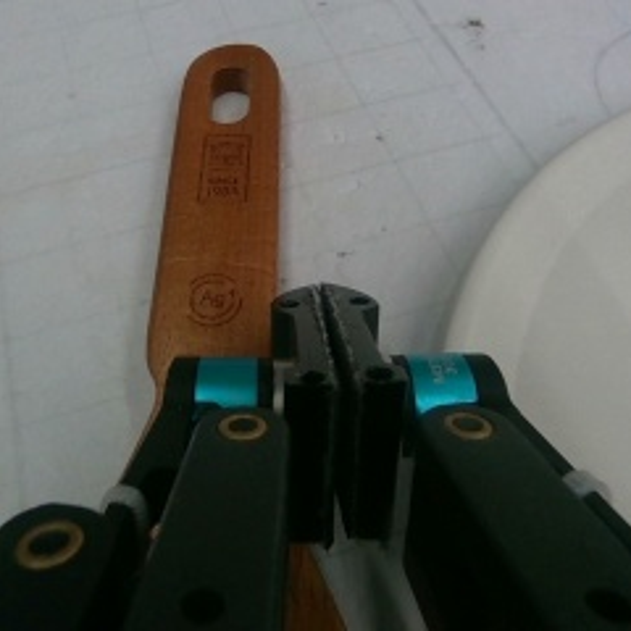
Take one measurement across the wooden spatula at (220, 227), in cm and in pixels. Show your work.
Physical size: about 2.4 cm
Edges: (164, 221), (276, 234)
Size in the image = sqrt((276 - 164)^2 + (234 - 221)^2) = 113 px
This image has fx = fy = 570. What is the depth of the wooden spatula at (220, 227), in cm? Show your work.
Depth = focal length * physical size / size in the image = 570 * 2.4 / 113 = 12.1 cm
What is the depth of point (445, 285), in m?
0.120
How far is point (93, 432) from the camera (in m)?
0.107
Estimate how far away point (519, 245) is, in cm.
11.0
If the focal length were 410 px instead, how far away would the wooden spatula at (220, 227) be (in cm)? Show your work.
Depth = focal length * physical size / size in the image = 410 * 2.4 / 113 = 8.7 cm
